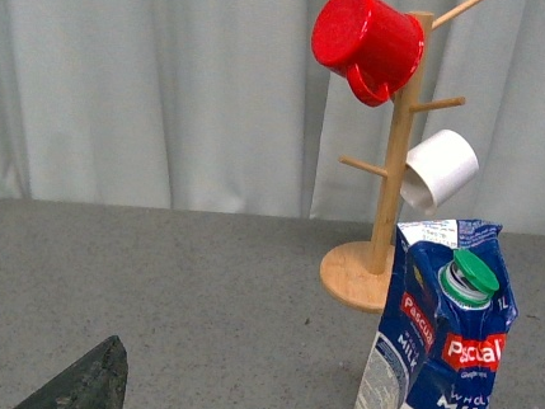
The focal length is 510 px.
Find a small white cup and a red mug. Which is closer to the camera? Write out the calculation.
Small white cup: pixel (442, 163), depth ~ 51.2 cm
Red mug: pixel (369, 42), depth ~ 39.3 cm
Compare the depths: 39.3 < 51.2
Closer to the camera: red mug
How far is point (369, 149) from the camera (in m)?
0.65
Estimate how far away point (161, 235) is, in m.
0.66
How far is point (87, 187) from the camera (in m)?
0.71
